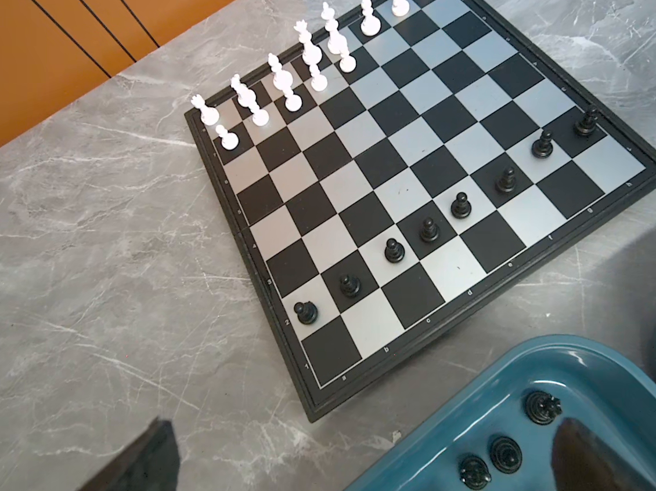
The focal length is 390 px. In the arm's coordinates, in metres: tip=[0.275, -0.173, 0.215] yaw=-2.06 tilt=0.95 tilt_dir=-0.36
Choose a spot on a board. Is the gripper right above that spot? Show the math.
Board: pixel (426, 167)
Spot straight below the gripper: (410, 438)
Error right in the image ≈ 0.023 m
Error up in the image ≈ 0.189 m
Image right, in the arm's axes = (cos(yaw), sin(yaw)) = (cos(-2.06), sin(-2.06)) = (-0.470, -0.883)
Image up, in the arm's axes = (-sin(yaw), cos(yaw)) = (0.883, -0.470)
Move = error right * image right + error up * image up = 0.023 * (-0.470, -0.883) + 0.189 * (0.883, -0.470) = (0.156, -0.109) m
New position = tip + move = (0.275, -0.173) + (0.156, -0.109) = (0.431, -0.282) m
Distance to move = sqrt(0.156^2 + (-0.109)^2) = 0.190 m
Lined up (within 0.02 m)? 0.190 >= 0.02, so no
